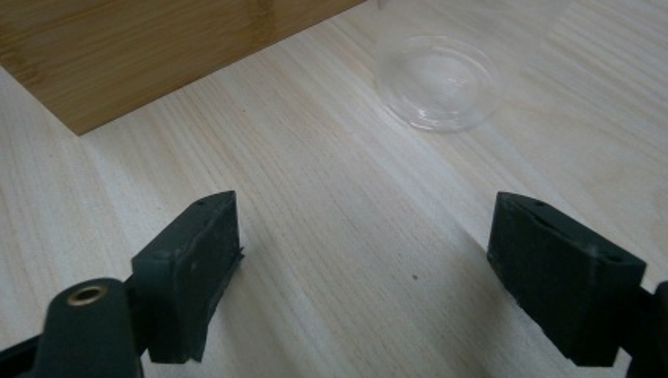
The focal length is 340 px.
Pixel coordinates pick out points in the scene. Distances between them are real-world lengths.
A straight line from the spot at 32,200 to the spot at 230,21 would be 95 millimeters long.
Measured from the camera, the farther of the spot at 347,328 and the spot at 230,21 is the spot at 230,21.
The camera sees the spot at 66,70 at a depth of 111 millimeters.
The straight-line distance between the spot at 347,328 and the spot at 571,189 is 88 millimeters.
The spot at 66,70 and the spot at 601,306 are 153 millimeters apart.
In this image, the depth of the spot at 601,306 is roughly 57 millimeters.
